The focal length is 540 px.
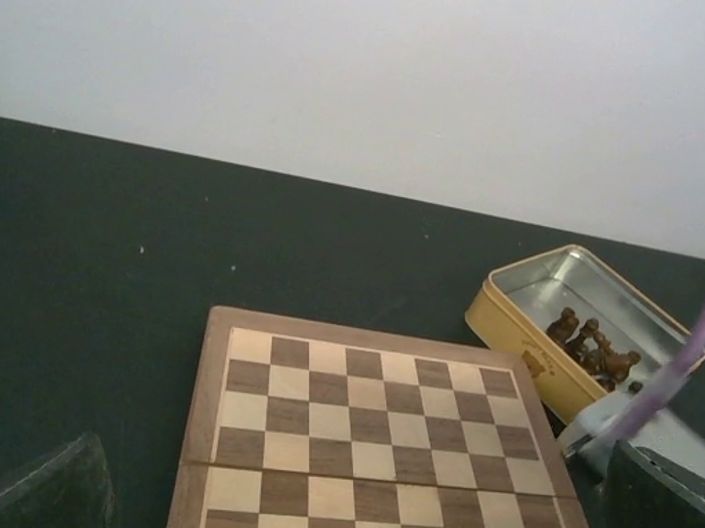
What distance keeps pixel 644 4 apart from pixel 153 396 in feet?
2.15

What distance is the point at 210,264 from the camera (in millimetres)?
516

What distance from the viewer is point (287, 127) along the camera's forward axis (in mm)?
672

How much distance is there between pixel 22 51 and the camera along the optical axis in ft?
1.93

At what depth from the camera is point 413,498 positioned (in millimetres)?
358

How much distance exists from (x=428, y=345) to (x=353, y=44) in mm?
354

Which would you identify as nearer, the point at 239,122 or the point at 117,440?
the point at 117,440

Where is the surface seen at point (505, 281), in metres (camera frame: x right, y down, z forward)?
(0.164, 0.020, 0.578)

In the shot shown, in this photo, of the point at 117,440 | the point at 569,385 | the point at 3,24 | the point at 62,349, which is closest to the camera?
the point at 117,440

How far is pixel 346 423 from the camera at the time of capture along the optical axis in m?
0.39

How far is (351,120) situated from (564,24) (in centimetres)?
26.8

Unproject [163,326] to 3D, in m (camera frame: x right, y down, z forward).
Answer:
(-0.155, 0.051, 0.442)

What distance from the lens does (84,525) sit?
8.6 cm

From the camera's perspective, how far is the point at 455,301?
57.9cm

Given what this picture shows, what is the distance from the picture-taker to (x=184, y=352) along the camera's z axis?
0.43 metres

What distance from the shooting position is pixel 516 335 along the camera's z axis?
0.51 m

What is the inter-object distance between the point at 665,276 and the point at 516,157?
28.4cm

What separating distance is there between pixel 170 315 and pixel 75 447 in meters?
0.38

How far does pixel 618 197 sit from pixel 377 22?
1.442 feet

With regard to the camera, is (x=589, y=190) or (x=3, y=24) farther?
(x=589, y=190)

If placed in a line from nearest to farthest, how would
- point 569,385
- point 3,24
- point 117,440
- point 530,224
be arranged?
1. point 117,440
2. point 569,385
3. point 3,24
4. point 530,224

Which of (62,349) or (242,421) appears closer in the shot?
(242,421)

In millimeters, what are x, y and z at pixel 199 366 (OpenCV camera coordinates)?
(-112, 75, 394)
